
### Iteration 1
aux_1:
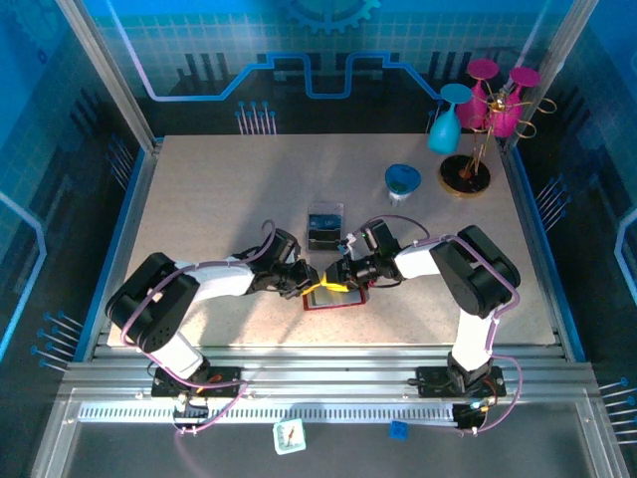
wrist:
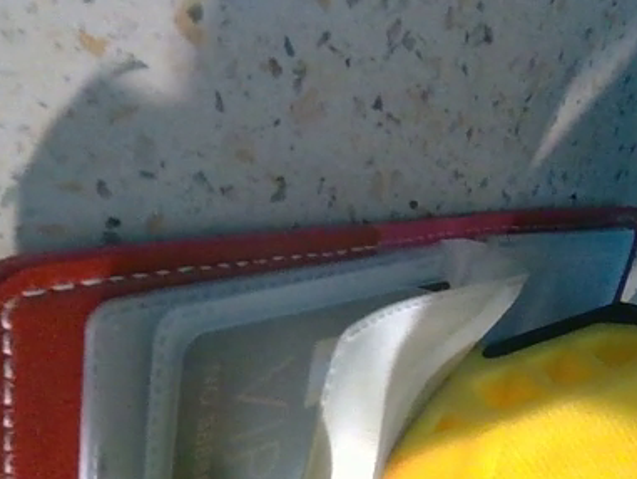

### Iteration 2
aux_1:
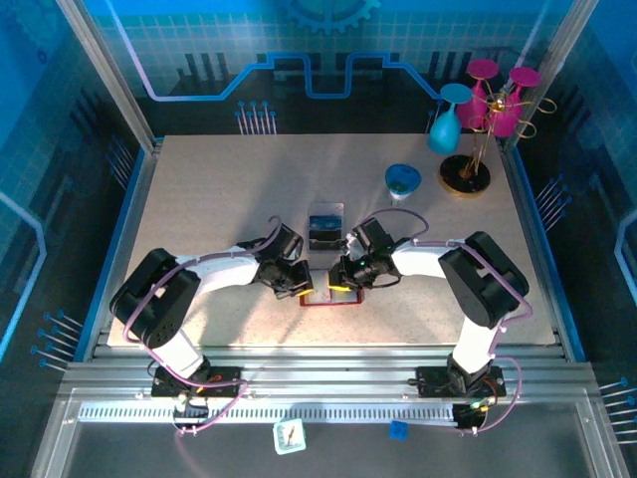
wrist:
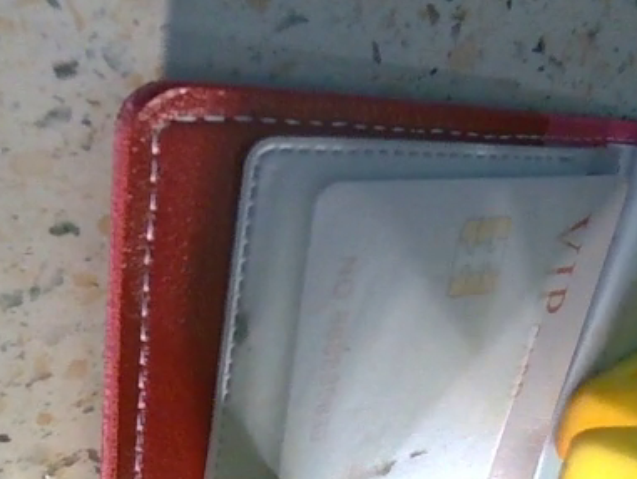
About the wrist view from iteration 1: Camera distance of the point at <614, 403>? 115 millimetres
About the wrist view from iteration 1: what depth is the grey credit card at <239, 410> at 86 millimetres
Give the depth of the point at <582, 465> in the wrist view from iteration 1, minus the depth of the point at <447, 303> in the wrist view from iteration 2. 28 millimetres
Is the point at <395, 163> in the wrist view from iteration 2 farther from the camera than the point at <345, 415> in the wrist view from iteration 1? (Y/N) N
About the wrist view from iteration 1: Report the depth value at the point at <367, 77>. 94 millimetres
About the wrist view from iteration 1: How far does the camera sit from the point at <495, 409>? 114 millimetres
